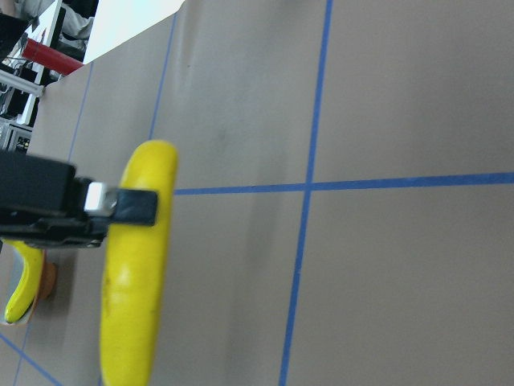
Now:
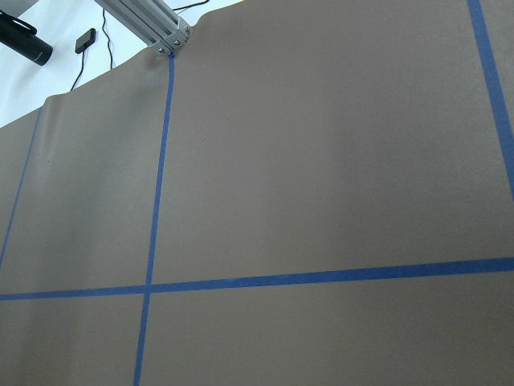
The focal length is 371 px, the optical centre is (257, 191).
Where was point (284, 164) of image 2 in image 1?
[426, 84]
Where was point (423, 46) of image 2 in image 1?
out of view
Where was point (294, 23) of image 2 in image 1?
out of view
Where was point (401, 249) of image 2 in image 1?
out of view
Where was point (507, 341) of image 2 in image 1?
out of view
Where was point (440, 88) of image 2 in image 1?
out of view
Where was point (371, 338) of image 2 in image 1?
out of view
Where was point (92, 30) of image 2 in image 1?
out of view
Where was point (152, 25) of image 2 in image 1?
out of view
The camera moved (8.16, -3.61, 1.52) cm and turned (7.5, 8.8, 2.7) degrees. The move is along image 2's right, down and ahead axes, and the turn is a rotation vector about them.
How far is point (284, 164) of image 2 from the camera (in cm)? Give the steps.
Match in image 1: (426, 84)
Lens distortion: small
Without the rotation = (426, 84) rotated by (-7.5, -8.8, -2.7) degrees = (354, 133)
Shift in x = 354 - 284 = 70 px
Pixels from centre = 354 - 257 = 97 px
Depth = (focal length × move right - pixels from centre × move ahead) / shift = (371 × 8.16 - 97 × 1.52) / 70 = (3027.36 - 147.44) / 70 = 2879.92 / 70 = 41.1 cm
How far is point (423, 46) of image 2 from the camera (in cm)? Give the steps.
Match in image 1: out of view, so can't triangulate
Estimated depth ≈ 36.4 cm
